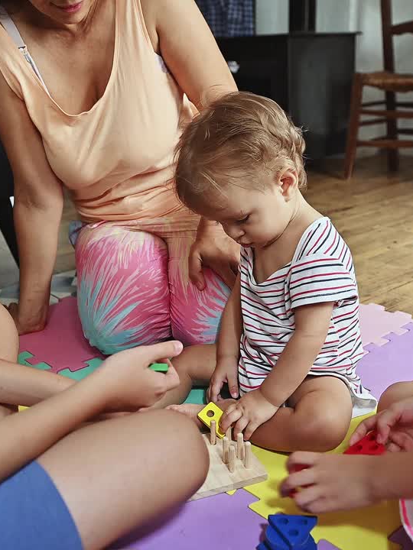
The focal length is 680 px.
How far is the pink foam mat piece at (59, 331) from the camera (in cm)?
135.7
